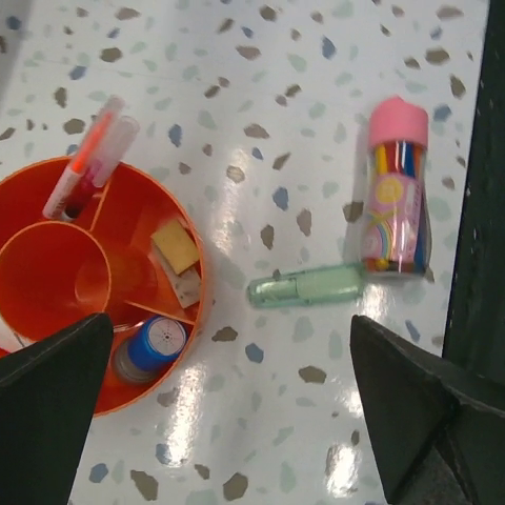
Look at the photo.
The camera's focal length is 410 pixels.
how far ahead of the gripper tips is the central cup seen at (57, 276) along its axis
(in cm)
8.6 centimetres.
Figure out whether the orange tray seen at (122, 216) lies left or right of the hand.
Left.
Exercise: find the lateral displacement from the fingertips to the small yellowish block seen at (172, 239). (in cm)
Left by 4.4 centimetres.
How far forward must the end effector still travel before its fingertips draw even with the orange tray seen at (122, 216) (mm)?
113 millimetres.
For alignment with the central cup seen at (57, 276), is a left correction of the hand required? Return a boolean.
True
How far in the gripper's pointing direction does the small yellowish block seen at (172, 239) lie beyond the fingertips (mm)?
108 millimetres.
